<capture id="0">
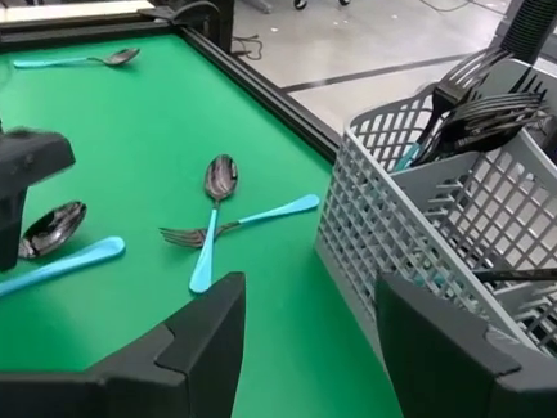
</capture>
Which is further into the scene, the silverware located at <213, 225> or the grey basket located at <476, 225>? The silverware.
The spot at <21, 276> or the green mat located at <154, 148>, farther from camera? The green mat located at <154, 148>.
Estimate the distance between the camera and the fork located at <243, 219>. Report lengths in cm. 41.2cm.
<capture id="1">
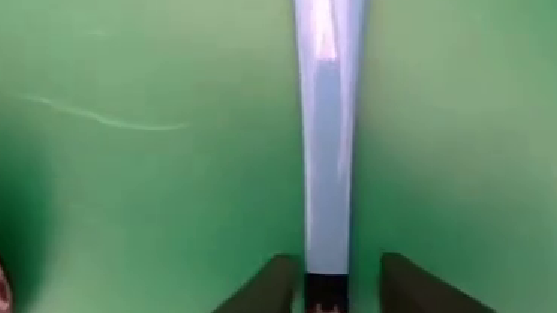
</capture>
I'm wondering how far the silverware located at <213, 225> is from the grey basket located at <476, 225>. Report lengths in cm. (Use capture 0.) 22.9cm.
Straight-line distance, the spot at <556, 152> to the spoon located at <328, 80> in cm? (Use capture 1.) 5.1cm.
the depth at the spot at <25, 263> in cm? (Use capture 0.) 33.9cm.
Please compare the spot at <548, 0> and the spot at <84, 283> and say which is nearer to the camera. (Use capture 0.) The spot at <84, 283>.
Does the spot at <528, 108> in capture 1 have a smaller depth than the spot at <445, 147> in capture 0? Yes.
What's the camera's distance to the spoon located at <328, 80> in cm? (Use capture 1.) 10.3cm.
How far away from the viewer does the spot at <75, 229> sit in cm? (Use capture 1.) 11.0cm.
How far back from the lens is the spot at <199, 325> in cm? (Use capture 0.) 7.3cm.
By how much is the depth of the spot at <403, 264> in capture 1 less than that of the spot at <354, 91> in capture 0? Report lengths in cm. 255.3cm.
